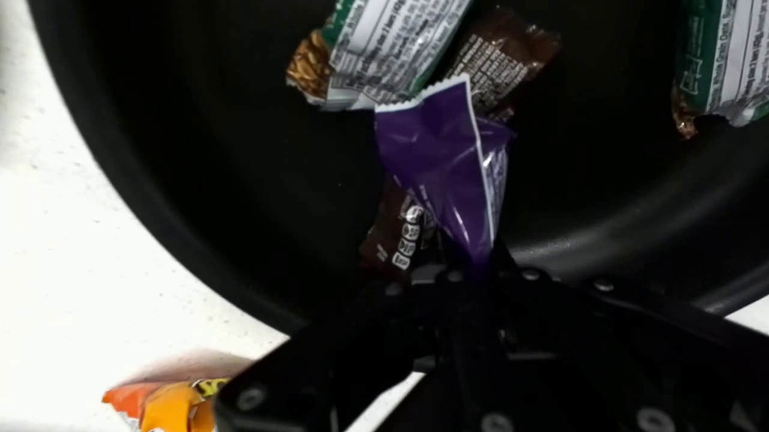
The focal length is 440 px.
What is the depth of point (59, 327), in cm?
25.5
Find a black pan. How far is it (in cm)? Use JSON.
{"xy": [244, 171], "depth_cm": 18.3}
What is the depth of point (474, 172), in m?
0.136
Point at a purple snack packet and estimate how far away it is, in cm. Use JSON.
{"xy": [441, 146], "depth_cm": 13.7}
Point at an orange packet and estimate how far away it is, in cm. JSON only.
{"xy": [166, 407], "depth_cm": 23.3}
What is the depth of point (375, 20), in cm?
13.4
